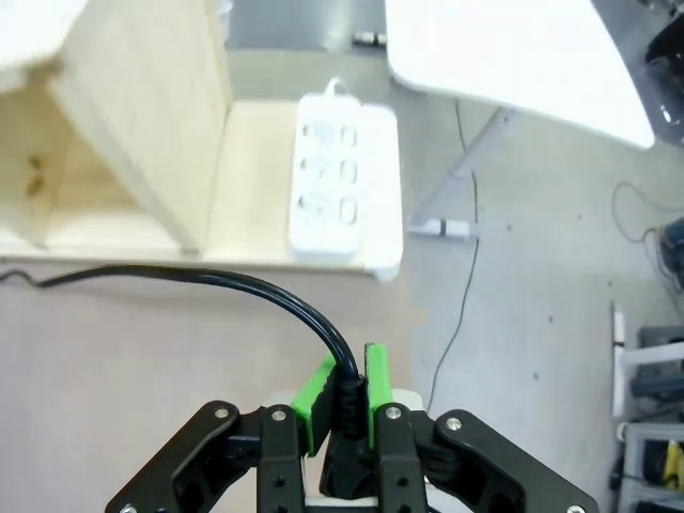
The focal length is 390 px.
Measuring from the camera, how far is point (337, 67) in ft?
5.42

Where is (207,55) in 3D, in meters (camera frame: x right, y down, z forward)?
(-0.127, -0.198, 0.313)

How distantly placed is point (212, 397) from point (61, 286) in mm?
242

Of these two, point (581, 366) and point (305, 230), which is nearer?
point (305, 230)

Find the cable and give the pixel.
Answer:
(192, 278)

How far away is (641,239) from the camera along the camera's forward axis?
1600mm

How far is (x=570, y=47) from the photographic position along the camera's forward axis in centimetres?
63.6

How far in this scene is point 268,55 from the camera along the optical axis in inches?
64.58

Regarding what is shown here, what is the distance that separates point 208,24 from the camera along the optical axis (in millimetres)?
296

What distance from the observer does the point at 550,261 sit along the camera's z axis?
1.49 metres

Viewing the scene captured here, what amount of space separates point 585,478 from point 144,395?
1.71 m

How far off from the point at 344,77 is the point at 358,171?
4.830 ft

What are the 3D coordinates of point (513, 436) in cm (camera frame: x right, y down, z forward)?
(64.8, 65.3, 127.3)

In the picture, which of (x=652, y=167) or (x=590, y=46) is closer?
(x=590, y=46)

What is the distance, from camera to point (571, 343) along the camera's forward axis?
1400 millimetres

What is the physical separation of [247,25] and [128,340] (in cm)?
185.8

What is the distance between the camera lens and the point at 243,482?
0.37 meters
